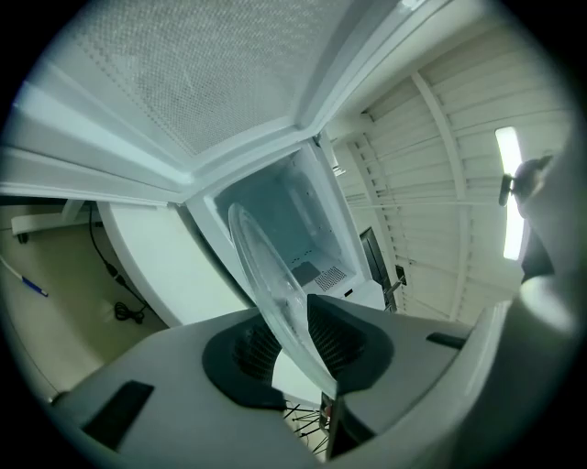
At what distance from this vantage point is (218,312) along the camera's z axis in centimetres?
16.0

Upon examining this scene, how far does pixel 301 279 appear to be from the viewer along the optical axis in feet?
1.265

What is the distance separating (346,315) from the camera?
67 millimetres

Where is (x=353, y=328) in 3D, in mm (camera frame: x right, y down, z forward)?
(29, 46, 57)

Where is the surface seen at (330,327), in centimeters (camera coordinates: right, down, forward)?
(2.2, 5.7, 7.3)

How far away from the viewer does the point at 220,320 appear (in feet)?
0.214

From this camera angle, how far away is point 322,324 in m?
0.082

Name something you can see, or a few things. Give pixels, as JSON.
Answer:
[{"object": "plate", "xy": [267, 276]}]

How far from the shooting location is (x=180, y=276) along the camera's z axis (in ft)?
0.420

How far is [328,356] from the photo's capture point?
0.244ft

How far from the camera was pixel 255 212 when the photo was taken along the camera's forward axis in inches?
17.42
